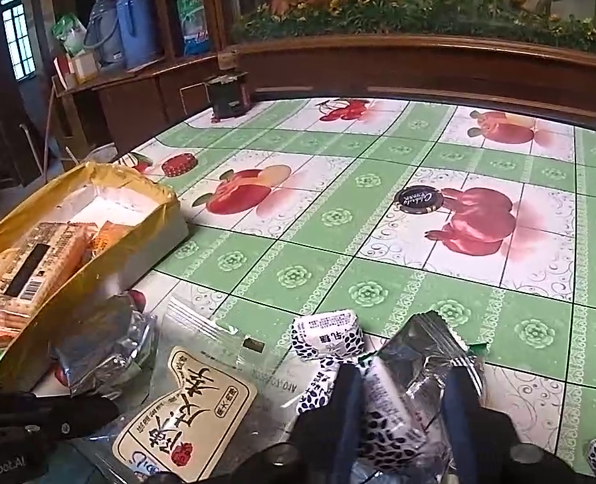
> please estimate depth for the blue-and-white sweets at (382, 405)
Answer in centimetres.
Approximately 11.7 cm.
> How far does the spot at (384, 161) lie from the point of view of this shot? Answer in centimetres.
36.5 cm, roughly.
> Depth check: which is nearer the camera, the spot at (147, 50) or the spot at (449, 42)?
That's the spot at (449, 42).
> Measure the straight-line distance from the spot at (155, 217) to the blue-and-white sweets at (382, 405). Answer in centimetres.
Best guess: 22.5 cm.
